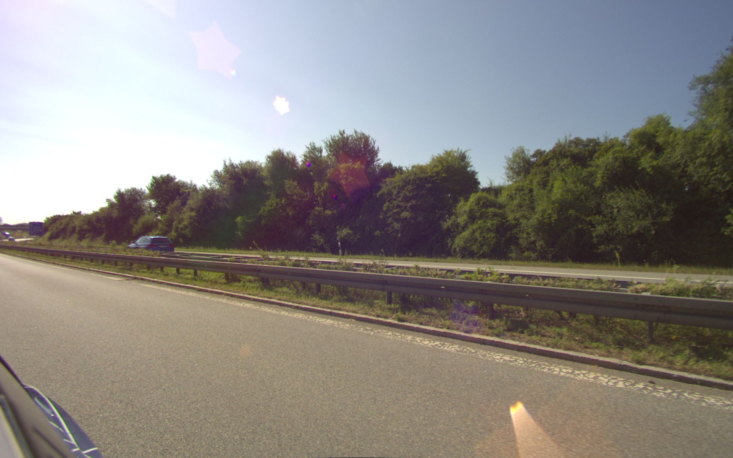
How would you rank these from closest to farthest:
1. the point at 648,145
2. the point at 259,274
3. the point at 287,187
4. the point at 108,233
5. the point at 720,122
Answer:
the point at 259,274
the point at 720,122
the point at 648,145
the point at 287,187
the point at 108,233

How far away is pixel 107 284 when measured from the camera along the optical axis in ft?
37.8

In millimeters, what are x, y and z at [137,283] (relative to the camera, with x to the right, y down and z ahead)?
(-6859, 1675, 11687)

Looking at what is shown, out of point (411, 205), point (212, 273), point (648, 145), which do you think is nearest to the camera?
point (212, 273)

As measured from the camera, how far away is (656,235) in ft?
54.3

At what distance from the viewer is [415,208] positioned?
88.9ft

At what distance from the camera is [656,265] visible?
48.2 ft

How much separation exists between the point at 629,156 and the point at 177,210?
53.5 m

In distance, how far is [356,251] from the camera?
95.9 feet

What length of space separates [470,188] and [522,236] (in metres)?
8.99

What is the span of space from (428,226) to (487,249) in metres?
5.35

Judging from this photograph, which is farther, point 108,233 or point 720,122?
point 108,233

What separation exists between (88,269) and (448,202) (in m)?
21.9

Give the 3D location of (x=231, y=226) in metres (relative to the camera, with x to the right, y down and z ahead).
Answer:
(-14.62, -0.15, 43.11)

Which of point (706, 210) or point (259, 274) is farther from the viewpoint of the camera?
point (706, 210)

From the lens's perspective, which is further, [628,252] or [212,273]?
[628,252]

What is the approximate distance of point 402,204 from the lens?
27133mm

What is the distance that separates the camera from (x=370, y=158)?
35.5 metres

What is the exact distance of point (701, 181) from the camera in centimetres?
1826

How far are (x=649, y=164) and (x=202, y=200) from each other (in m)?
42.4

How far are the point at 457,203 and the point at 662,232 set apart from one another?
12597mm

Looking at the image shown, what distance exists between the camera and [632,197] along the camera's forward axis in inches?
689

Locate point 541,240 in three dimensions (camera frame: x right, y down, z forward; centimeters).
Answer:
(928, 65, 1952)
